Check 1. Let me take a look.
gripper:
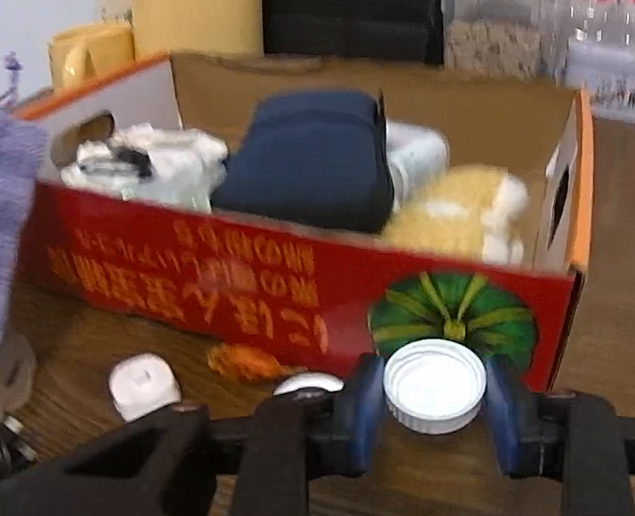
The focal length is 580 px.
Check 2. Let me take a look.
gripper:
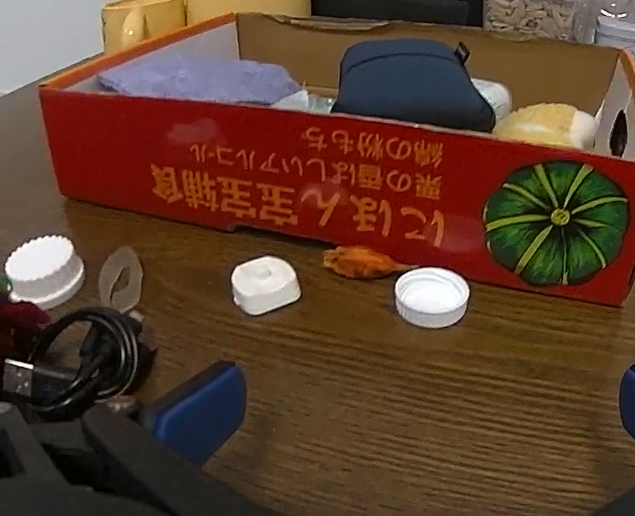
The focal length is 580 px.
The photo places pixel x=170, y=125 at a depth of 267 millimetres.
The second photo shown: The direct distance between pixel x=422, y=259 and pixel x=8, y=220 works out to 252 millimetres.
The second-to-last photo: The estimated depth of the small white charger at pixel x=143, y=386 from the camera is 220 millimetres.
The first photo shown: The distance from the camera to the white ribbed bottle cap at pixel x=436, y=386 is 128 millimetres.
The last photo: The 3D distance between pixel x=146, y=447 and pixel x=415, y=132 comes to 170 millimetres.
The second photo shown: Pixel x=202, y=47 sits 437 millimetres from the camera.
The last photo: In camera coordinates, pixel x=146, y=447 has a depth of 80 millimetres.
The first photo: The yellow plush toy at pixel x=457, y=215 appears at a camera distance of 223 millimetres.
